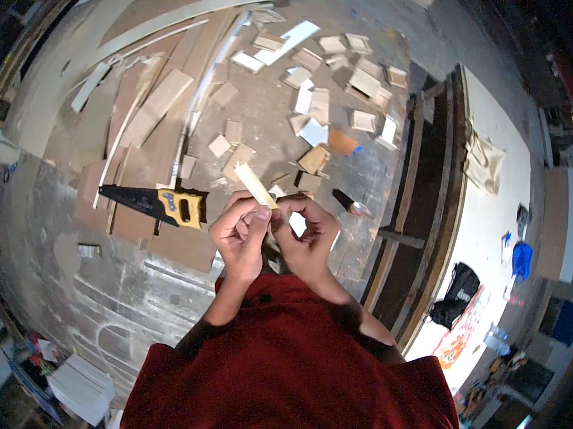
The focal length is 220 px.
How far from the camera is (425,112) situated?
4.248ft

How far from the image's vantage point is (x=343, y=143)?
0.692 m

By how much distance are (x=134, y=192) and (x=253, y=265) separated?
1.754 ft

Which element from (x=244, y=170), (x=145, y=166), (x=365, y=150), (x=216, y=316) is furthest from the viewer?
(x=365, y=150)

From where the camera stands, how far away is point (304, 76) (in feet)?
2.141

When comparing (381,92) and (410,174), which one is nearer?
(381,92)

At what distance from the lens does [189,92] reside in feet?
1.796

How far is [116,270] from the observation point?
45.10 inches

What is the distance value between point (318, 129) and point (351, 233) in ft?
1.138

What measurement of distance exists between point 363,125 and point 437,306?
877 millimetres

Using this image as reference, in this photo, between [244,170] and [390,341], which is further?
[390,341]

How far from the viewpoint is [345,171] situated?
697mm

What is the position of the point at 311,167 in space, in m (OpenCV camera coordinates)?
(0.077, -0.147, 0.675)

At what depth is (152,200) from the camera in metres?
0.568

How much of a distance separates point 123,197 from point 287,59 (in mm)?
737

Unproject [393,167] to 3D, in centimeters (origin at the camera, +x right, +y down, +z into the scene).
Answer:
(38.3, -16.8, 71.6)

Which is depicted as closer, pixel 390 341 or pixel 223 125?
pixel 390 341

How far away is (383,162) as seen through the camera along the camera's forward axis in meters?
0.715

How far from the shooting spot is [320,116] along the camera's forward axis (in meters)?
0.653

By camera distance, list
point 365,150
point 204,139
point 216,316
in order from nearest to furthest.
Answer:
point 216,316, point 204,139, point 365,150

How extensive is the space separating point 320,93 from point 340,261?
0.560m

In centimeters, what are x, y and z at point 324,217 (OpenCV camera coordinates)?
(4.5, 0.3, 26.6)

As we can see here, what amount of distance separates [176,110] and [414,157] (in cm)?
150.0
